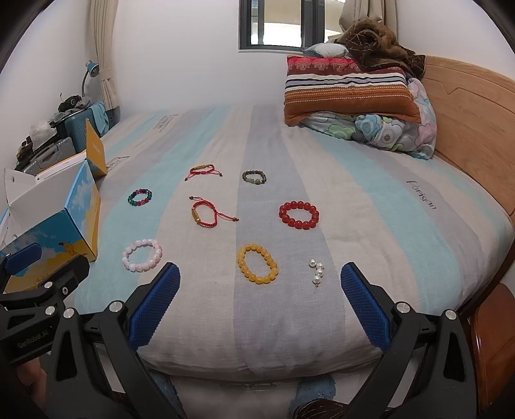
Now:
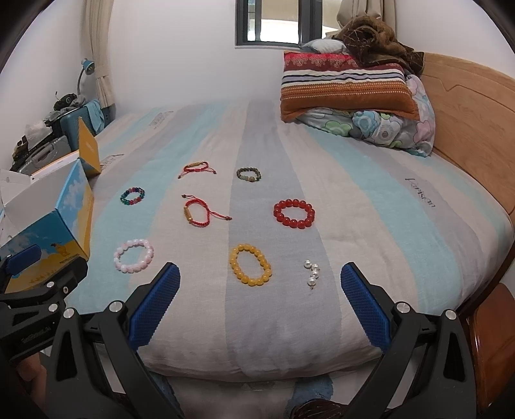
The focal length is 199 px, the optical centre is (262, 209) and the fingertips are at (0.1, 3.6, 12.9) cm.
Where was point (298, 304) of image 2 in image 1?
[303, 301]
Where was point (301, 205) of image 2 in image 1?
[306, 206]
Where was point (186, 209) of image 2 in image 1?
[193, 210]
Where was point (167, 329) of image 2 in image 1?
[173, 328]
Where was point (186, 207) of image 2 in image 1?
[193, 208]
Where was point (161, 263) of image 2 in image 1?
[163, 263]
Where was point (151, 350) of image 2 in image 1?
[158, 348]
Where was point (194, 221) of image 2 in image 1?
[202, 222]
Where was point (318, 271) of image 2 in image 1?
[323, 269]
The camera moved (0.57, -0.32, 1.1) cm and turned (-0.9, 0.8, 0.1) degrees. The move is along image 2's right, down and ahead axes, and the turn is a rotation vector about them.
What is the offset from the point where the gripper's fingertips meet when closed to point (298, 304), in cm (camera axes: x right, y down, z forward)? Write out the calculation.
Match in image 1: (303, 301)
Lens distortion: small
Corrected for the turn = (303, 301) rotated by (0.9, -0.8, -0.1) degrees = (300, 297)
Parallax in y = 297 − 304 = -7 px, too small to triangulate
Depth ≈ 22.7 cm
Right of the camera ≈ 4.4 cm
Down from the camera ≈ 11.8 cm
Offset = (right, down, depth) − fingertips = (4.4, 11.8, 22.7) − (0.1, 3.6, 12.9) = (4.3, 8.2, 9.8) cm
Between the fingers? no
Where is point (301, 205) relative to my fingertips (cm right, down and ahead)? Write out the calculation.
Match in image 1: (306, 206)
Lens distortion: small
Corrected for the turn = (306, 206) rotated by (0.9, -0.8, -0.1) degrees = (303, 203)
Parallax in x = 303 − 301 = 2 px, too small to triangulate
Depth ≈ 37.3 cm
Right of the camera ≈ 7.3 cm
Down from the camera ≈ -0.9 cm
Offset = (right, down, depth) − fingertips = (7.3, -0.9, 37.3) − (0.1, 3.6, 12.9) = (7.2, -4.5, 24.4) cm
Between the fingers? no
